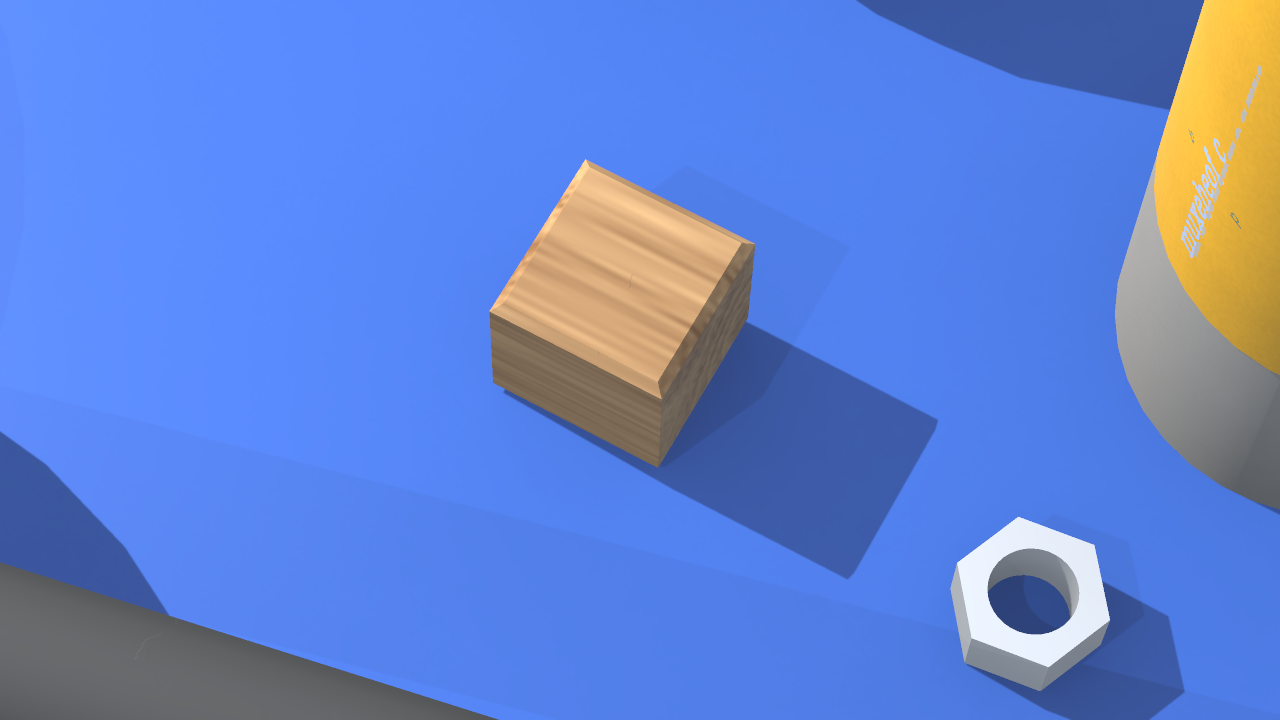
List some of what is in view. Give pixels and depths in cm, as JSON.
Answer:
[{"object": "nut", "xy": [1047, 564], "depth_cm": 50.6}]

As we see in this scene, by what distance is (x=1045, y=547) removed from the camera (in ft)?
1.65

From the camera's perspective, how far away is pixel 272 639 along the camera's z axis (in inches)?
19.92

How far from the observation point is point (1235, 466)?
51.0 cm

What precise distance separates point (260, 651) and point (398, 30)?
0.18 meters

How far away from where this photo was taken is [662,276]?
0.50m

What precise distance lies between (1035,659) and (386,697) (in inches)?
5.48

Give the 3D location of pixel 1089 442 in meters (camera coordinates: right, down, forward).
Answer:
(0.064, 0.012, 0.520)

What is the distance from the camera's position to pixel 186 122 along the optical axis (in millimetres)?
539

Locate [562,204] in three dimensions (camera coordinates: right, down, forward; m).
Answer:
(-0.011, -0.022, 0.505)

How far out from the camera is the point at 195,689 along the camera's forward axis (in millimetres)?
383

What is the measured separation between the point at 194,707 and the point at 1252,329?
0.534ft

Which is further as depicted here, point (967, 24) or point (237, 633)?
point (967, 24)

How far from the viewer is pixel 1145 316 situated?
19.95 inches

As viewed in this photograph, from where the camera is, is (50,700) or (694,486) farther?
(694,486)

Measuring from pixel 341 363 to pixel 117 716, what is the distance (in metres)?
0.14

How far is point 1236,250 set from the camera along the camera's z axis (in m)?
0.46

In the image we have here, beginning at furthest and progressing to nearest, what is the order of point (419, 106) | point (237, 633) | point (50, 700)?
point (419, 106) → point (237, 633) → point (50, 700)
